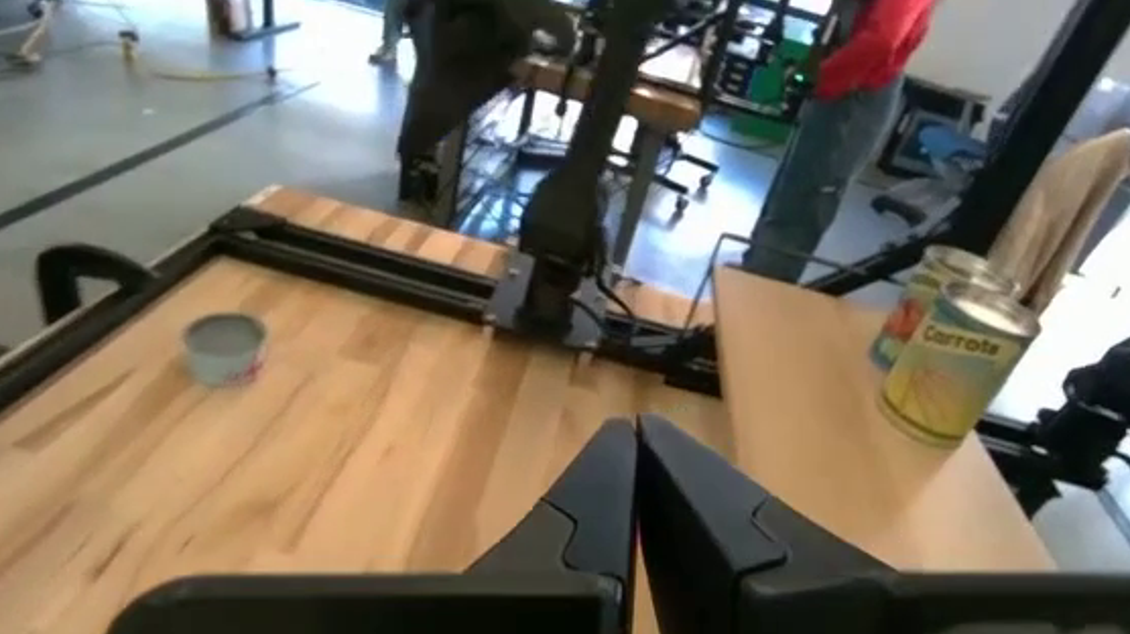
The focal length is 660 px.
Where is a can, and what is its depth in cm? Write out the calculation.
Location: (974, 336)
Opposite edges: (907, 433), (1000, 295)
Apparent size = √((1000 - 907)² + (433 - 295)²) = 166 px
Real size ≈ 11.3 cm
Depth = focal length · real size / apparent size = 660 · 11.3 / 166 = 44.9 cm
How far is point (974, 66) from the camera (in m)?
3.98
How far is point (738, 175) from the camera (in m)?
4.06
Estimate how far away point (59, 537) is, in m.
0.42
